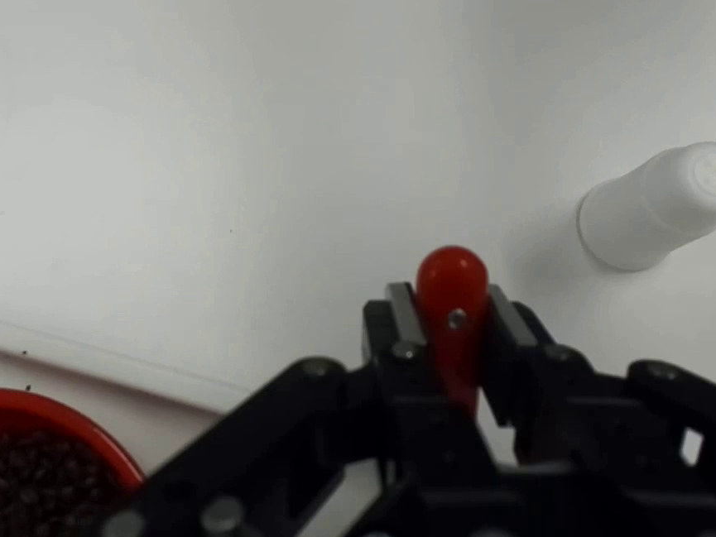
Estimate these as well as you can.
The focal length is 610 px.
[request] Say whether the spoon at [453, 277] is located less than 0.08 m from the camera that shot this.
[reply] no
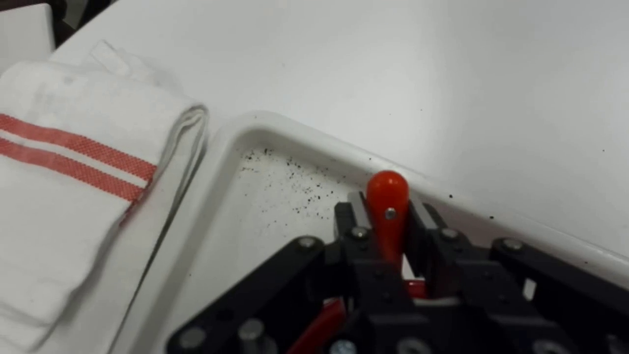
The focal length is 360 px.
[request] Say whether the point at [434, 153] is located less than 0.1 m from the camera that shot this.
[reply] no
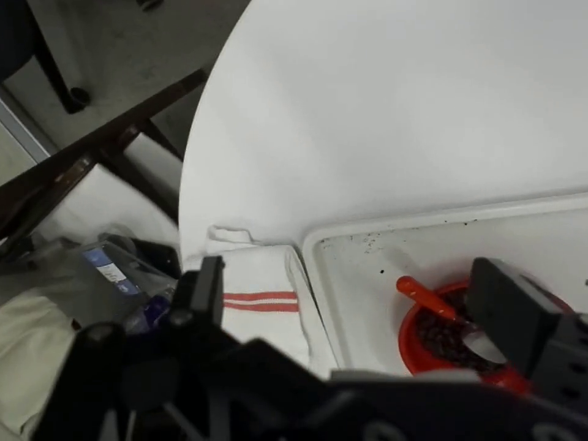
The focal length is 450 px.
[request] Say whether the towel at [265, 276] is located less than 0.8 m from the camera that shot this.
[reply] yes
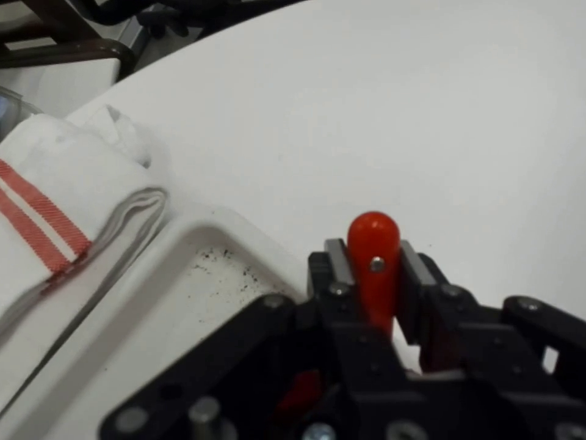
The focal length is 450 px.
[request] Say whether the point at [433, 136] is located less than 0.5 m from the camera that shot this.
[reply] yes
